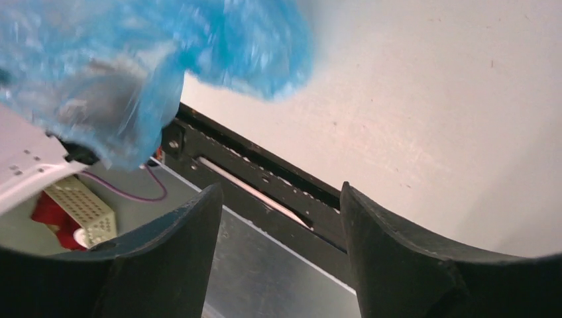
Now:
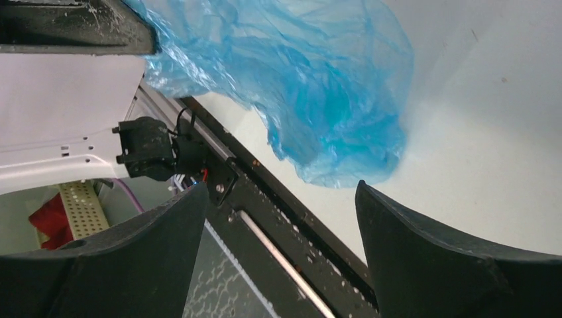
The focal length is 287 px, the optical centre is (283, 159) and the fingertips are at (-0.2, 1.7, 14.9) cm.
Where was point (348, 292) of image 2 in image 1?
[300, 196]
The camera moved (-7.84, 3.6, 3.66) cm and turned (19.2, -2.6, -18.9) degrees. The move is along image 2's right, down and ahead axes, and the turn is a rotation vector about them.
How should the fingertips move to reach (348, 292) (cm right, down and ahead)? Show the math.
Same point in image 1: (300, 196)
Lens distortion: small
Without the rotation = (300, 196) rotated by (-19.2, 2.6, 18.9) degrees = (284, 307)
Disparity in x = 284 − 348 = -64 px
Pixels from centre = 284 − 283 = 1 px
Depth = (focal length × move right − pixels from centre × move ahead) ÷ disparity = (287 × (-7.84) − 1 × 3.66) ÷ (-64) = (-2250.08 − 3.66) ÷ (-64) = -2253.74 ÷ (-64) = 35.2 cm
Right of the camera ≈ 8.0 cm
Down from the camera ≈ 16.5 cm
Offset = (right, down, depth) − fingertips = (8.0, 16.5, 35.2) − (-0.2, 1.7, 14.9) = (8.2, 14.8, 20.3) cm
Between the fingers? no
